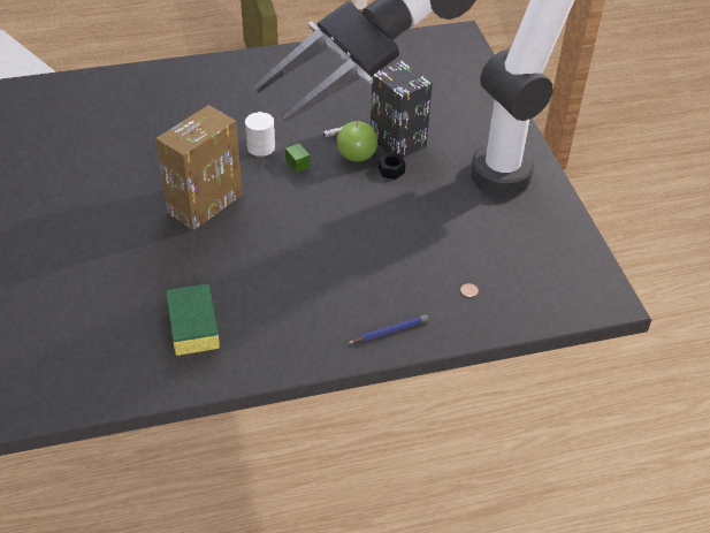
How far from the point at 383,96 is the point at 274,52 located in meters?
0.34

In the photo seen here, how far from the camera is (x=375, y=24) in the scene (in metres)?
1.26

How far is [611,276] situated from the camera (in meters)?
1.45

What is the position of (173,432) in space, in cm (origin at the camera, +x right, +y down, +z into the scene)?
(-43.3, 39.5, 235.9)

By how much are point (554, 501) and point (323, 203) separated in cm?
107.3

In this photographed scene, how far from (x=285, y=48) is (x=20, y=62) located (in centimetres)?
107.1

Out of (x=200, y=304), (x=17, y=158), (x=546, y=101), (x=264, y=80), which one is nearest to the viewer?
(x=264, y=80)

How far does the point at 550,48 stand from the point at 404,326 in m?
0.45

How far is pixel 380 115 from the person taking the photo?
160.0cm

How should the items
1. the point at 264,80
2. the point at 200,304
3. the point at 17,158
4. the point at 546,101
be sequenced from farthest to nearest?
1. the point at 17,158
2. the point at 546,101
3. the point at 200,304
4. the point at 264,80

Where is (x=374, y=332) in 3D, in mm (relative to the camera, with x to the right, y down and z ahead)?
(27, 90, 1358)

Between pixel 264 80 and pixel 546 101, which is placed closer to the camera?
pixel 264 80

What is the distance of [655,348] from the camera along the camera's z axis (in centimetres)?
256.5

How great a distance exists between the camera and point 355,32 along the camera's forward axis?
4.134 feet

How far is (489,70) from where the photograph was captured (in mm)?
1456

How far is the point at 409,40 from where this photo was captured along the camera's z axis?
185.7cm

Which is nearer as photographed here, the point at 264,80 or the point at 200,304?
the point at 264,80

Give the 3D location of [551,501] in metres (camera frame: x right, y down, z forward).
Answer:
(0.448, 0.535, 2.252)

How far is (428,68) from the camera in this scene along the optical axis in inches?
70.79

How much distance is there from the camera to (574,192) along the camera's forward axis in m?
1.58

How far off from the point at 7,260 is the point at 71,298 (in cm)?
13.0

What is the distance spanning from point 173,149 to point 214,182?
3.99 inches
